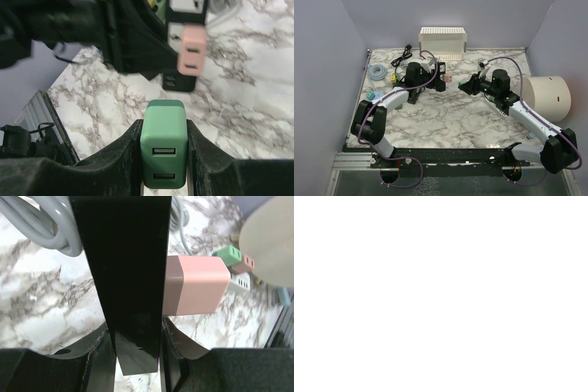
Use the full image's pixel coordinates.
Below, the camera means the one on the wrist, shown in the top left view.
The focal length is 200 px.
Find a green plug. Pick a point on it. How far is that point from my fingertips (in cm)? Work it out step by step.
Where the fingertips would meet: pixel (166, 124), depth: about 14.9 cm
Green plug: pixel (164, 144), depth: about 11.5 cm
Ahead = object depth - fingertip depth = 11.5 - 14.9 = -3.4 cm
Right of the fingertips: about 0.0 cm
Down from the fingertips: about 0.7 cm
Straight-line distance = sqrt(ahead^2 + right^2 + down^2) = sqrt((-3.4)^2 + 0.0^2 + 0.7^2) = 3.5 cm
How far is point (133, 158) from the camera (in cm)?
10.3
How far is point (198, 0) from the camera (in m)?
0.21
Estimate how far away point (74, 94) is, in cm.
59.6
